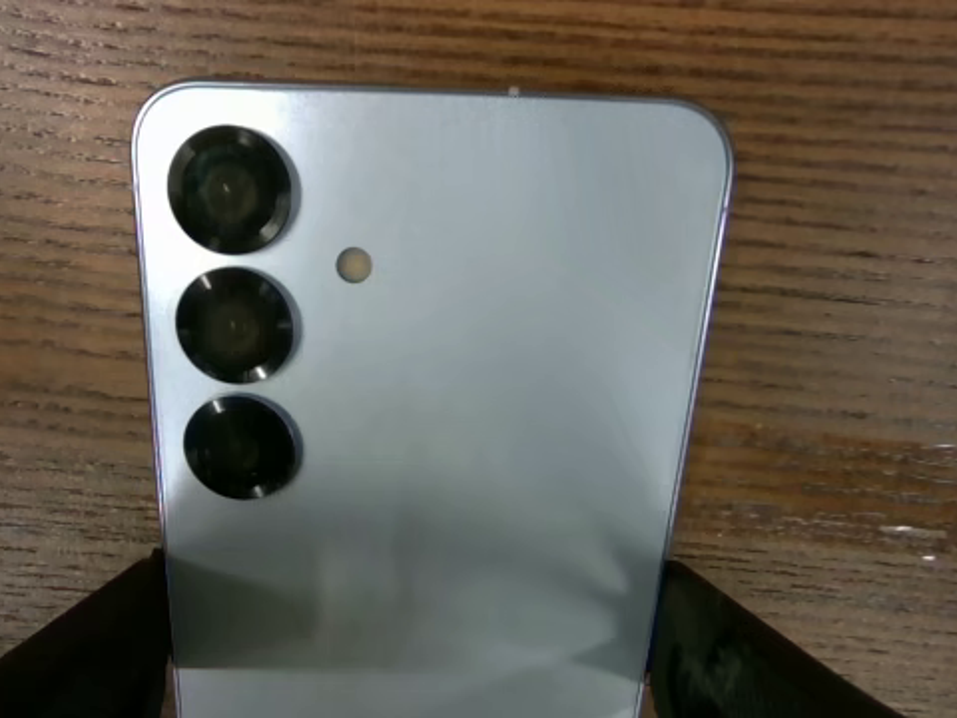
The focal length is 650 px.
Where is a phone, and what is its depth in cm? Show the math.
Location: (439, 359)
Edge pixels: (152, 399), (692, 399)
Apparent size = 692 − 152 = 540 px
Physical size ≈ 7.0 cm
Distance from the camera = focal length × physical size ÷ apparent size = 650 × 7.0 ÷ 540 = 8.4 cm
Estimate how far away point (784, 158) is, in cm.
8.1
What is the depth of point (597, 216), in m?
0.077
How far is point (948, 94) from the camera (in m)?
0.078
